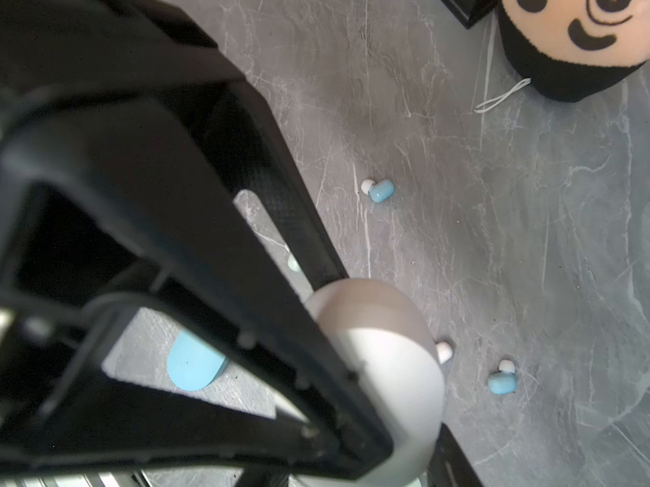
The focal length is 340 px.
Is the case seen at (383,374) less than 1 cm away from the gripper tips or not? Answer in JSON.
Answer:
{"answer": false}
